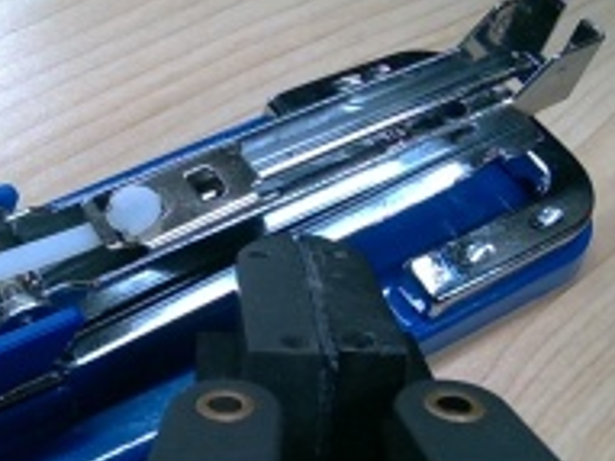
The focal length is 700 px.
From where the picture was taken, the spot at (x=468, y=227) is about 5.1 inches away.
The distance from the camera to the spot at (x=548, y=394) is 5.0 inches.
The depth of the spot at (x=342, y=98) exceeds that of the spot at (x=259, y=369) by 2.4 inches.
